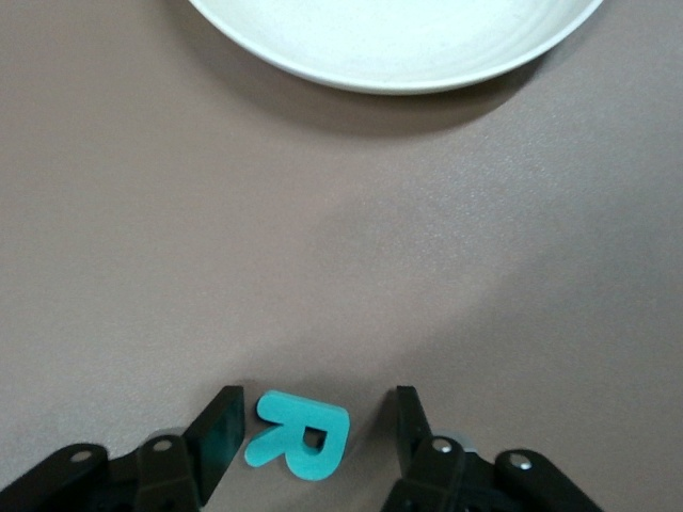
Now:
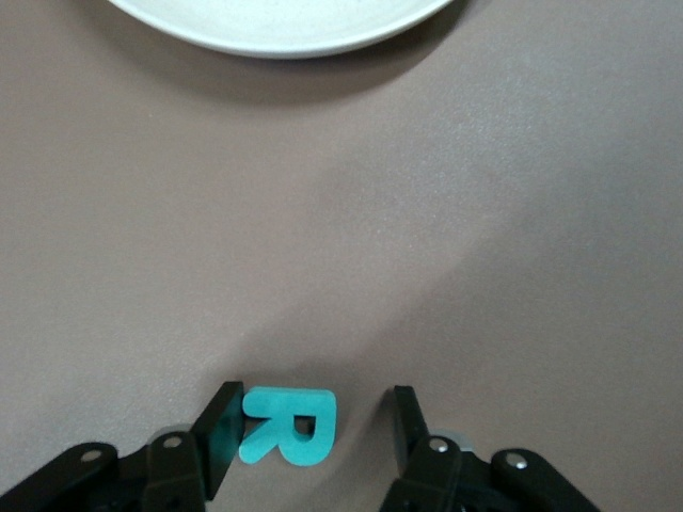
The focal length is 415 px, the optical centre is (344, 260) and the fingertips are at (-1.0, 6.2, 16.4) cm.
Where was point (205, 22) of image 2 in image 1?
[295, 51]
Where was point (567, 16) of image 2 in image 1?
[642, 78]
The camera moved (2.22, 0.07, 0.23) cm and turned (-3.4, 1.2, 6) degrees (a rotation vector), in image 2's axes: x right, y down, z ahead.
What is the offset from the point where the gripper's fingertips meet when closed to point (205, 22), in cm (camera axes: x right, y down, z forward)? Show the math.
Same point in image 1: (295, 51)
Lens distortion: small
Without the rotation = (295, 51) rotated by (3.4, -1.2, -6) degrees = (261, 25)
Parallax in x = 261 - 205 = 56 px
Pixels from centre = 261 - 344 = -83 px
Depth = (focal length * move right - pixels from centre * move ahead) / parallax = (415 * 2.22 - (-83) * 0.23) / 56 = (921.3 - (-19.09)) / 56 = 940.39 / 56 = 16.8 cm
Right of the camera = (x - centre x) * depth / focal length = (205 - 344) * 16.8 / 415 = -5.6 cm
Down from the camera = (y - centre y) * depth / focal length = (22 - 260) * 16.8 / 415 = -9.6 cm
From the fingertips = (right, down, depth) - fingertips = (-5.6, -9.6, 16.8) - (-1.0, 6.2, 16.4) = (-4.6, -15.8, 0.4) cm
Would the fingertips close on that exact spot? no
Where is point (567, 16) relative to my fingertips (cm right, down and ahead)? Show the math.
Same point in image 1: (642, 78)
Lens distortion: small
Without the rotation = (642, 78) rotated by (3.4, -1.2, -6) degrees = (616, 20)
Parallax in x = 616 - 567 = 49 px
Pixels from centre = 616 - 344 = 272 px
Depth = (focal length * move right - pixels from centre * move ahead) / parallax = (415 * 2.22 - 272 * 0.23) / 49 = (921.3 - 62.56) / 49 = 858.74 / 49 = 17.5 cm
Right of the camera = (x - centre x) * depth / focal length = (567 - 344) * 17.5 / 415 = 9.4 cm
Down from the camera = (y - centre y) * depth / focal length = (16 - 260) * 17.5 / 415 = -10.3 cm
From the fingertips = (right, down, depth) - fingertips = (9.4, -10.3, 17.5) - (-1.0, 6.2, 16.4) = (10.4, -16.5, 1.1) cm
Would the fingertips close on that exact spot? no
